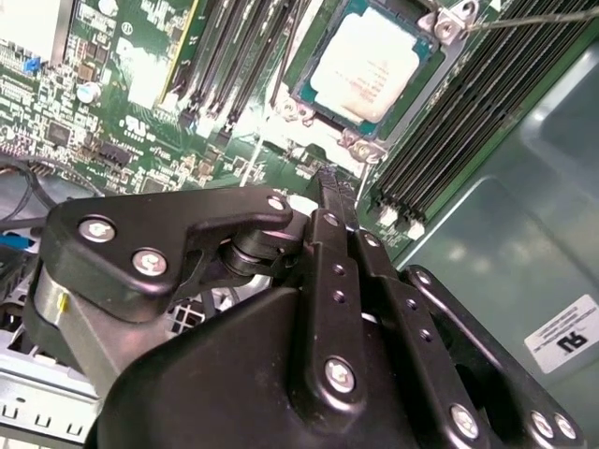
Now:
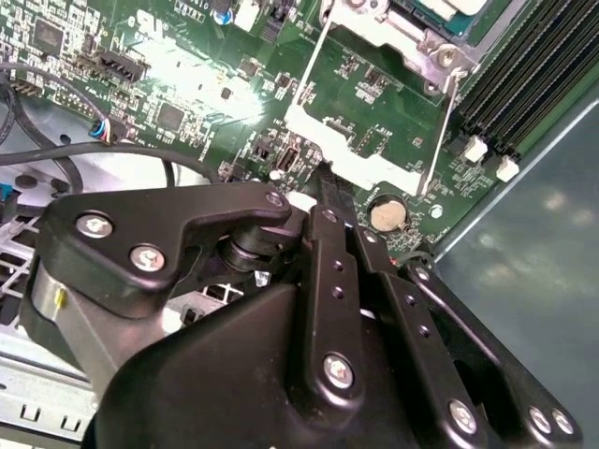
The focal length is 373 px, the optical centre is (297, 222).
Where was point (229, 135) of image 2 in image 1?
hidden
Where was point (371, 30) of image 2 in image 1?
[299, 134]
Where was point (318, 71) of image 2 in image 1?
[265, 156]
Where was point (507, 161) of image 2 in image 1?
[416, 224]
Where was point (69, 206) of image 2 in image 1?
on the gripper
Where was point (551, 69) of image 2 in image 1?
[444, 157]
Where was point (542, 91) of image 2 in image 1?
[439, 171]
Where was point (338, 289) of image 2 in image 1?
on the gripper
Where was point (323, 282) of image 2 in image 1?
on the gripper
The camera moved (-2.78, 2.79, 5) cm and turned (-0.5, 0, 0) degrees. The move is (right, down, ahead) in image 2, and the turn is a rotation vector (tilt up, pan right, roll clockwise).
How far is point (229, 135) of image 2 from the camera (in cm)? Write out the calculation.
In image 1: hidden, so can't triangulate
Estimated depth ≈ 18.4 cm
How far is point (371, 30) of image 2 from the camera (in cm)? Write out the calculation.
In image 1: (299, 134)
Lens distortion: small
Without the rotation = (299, 134) rotated by (0.5, 0, 0) degrees = (299, 131)
Disparity in y = 131 - 30 = 101 px
Pixels from centre = 131 - 222 = -91 px
Depth = (focal length × move down - pixels from centre × move ahead) / disparity = (373 × 2.79 - (-91) × 5) / 101 = (1040.67 - (-455)) / 101 = 1495.67 / 101 = 14.8 cm
